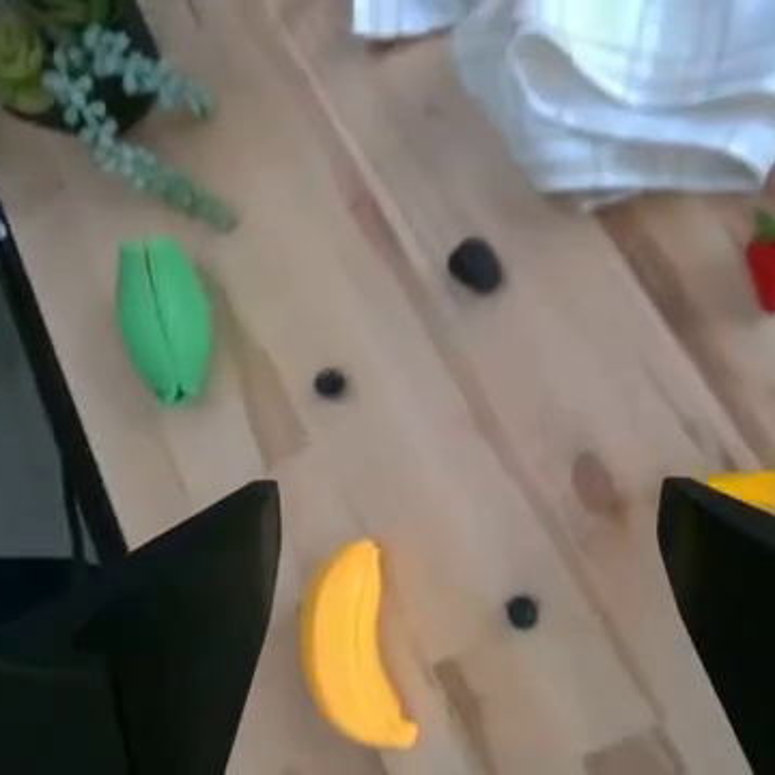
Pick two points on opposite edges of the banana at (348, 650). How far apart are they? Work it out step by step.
True size: about 3.8 cm
Edges: (303, 660), (383, 644)
Apparent size = sqrt((383 - 303)^2 + (660 - 644)^2) = 82 px
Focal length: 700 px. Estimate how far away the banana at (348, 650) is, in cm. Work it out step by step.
Depth = focal length * true size / apparent size = 700 * 3.8 / 82 = 32.4 cm
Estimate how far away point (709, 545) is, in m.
0.090
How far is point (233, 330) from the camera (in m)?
0.400
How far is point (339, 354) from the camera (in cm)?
37.5
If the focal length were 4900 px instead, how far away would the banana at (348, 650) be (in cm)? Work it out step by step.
Depth = focal length * true size / apparent size = 4900 * 3.8 / 82 = 227.1 cm
